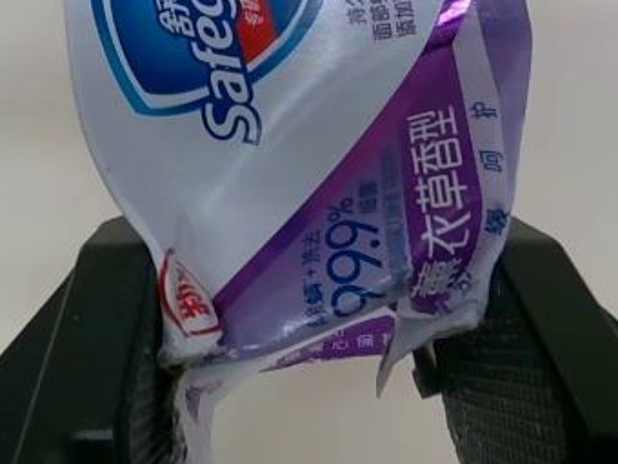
**Question:** What distance separates the surface at 329,286 from the camera?
**Answer:** 0.074 meters

**Question:** What distance separates the crumpled pack at 286,6 from the camera?
**Answer:** 0.079 meters

**Question:** What distance separates the surface at 282,253 from the camera?
**Answer:** 0.074 meters

**Question:** What distance separates the surface at 508,115 from the camera?
**Answer:** 0.078 meters

**Question:** What distance separates the surface at 344,48 from the camera?
**Answer:** 0.078 meters

**Question:** What distance separates the surface at 215,381 from the camera?
**Answer:** 0.076 meters

**Question:** Camera-to-surface at 93,266 range?
**Answer:** 0.073 meters

**Question:** How far back from the lens is the surface at 193,404?
**Answer:** 0.077 meters

